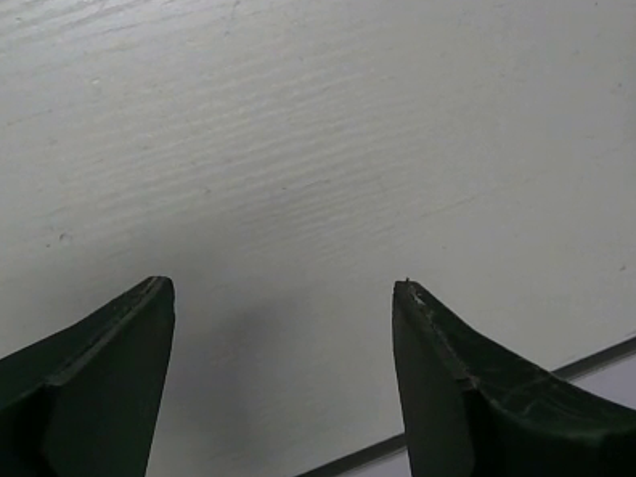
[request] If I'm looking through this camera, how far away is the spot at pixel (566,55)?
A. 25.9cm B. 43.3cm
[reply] A.
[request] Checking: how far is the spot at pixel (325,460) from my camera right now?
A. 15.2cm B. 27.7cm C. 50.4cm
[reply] B.
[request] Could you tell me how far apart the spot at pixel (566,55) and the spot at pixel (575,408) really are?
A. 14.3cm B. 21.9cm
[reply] B.
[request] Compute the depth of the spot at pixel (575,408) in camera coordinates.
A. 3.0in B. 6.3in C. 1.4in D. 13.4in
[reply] A.
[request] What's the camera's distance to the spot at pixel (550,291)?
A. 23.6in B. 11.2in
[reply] B.
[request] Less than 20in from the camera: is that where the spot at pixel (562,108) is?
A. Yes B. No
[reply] A.
